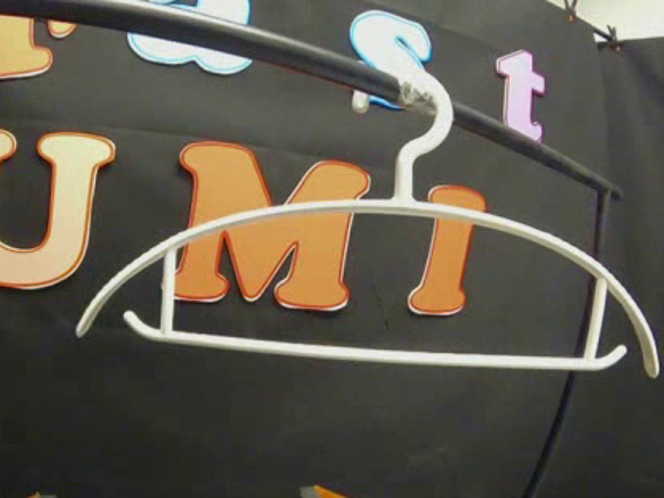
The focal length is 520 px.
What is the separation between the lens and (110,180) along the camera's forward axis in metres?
0.77

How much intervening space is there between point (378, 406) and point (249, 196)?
1.639ft

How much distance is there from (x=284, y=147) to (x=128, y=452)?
69.7 cm

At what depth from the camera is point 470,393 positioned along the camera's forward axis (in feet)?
3.19

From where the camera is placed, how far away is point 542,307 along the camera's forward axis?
1011mm

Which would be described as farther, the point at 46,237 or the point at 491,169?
the point at 491,169

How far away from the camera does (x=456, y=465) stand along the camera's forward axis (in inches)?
38.76

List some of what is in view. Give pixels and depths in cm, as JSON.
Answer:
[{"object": "rail", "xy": [53, 2], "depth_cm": 17.5}]

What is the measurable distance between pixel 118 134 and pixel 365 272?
506 millimetres

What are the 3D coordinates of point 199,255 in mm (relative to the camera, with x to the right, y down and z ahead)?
(-216, 12, 815)

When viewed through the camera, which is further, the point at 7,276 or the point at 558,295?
the point at 558,295

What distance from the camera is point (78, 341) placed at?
0.78 metres

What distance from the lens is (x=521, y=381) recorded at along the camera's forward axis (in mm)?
1004

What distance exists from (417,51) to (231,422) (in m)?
0.91

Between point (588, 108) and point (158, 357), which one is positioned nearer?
point (158, 357)

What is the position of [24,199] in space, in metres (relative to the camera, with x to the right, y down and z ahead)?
(-0.499, -0.100, 0.725)

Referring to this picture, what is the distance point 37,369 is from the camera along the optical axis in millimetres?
753

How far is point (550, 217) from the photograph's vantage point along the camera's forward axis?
40.59 inches
